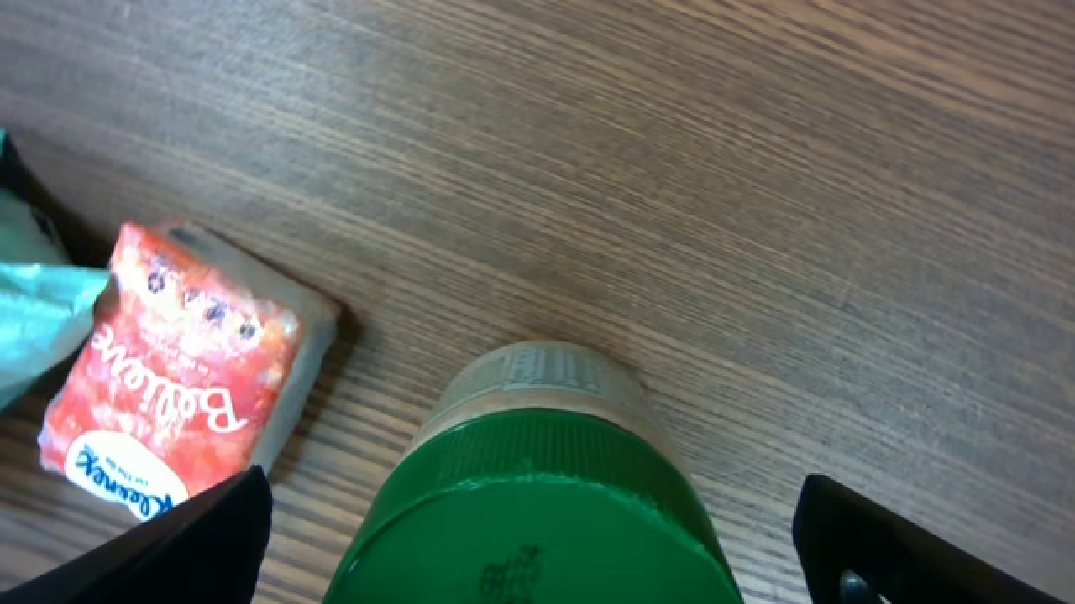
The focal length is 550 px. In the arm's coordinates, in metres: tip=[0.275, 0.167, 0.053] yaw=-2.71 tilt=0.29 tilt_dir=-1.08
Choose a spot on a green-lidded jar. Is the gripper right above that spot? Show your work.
Green-lidded jar: pixel (540, 510)
Where the gripper would land: (531, 500)
Offset right in the image: about 0.002 m
Offset up in the image: about 0.010 m
Image right, in the arm's axes = (cos(yaw), sin(yaw)) = (cos(-2.71), sin(-2.71)) = (-0.908, -0.418)
Image up, in the arm's axes = (-sin(yaw), cos(yaw)) = (0.418, -0.908)
Move = offset right * image right + offset up * image up = 0.002 * (-0.908, -0.418) + 0.010 * (0.418, -0.908) = (0.002, -0.010) m
Goal = tip + move = (0.275, 0.167) + (0.002, -0.010) = (0.277, 0.157) m
Length of the move = sqrt(0.002^2 + (-0.010)^2) = 0.010 m
Lined up (within 0.02 m)? 0.010 < 0.02, so yes
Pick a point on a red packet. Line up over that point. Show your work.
Red packet: pixel (177, 405)
Where the gripper would land: (531, 500)
Offset right in the image: about -0.088 m
Offset up in the image: about 0.003 m
Image right, in the arm's axes = (cos(yaw), sin(yaw)) = (cos(-2.71), sin(-2.71)) = (-0.908, -0.418)
Image up, in the arm's axes = (-sin(yaw), cos(yaw)) = (0.418, -0.908)
Move = offset right * image right + offset up * image up = -0.088 * (-0.908, -0.418) + 0.003 * (0.418, -0.908) = (0.081, 0.034) m
Goal = tip + move = (0.275, 0.167) + (0.081, 0.034) = (0.356, 0.201) m
Length of the move = sqrt(0.081^2 + 0.034^2) = 0.088 m
Lined up before the move (within 0.02 m)? 0.088 >= 0.02, so no
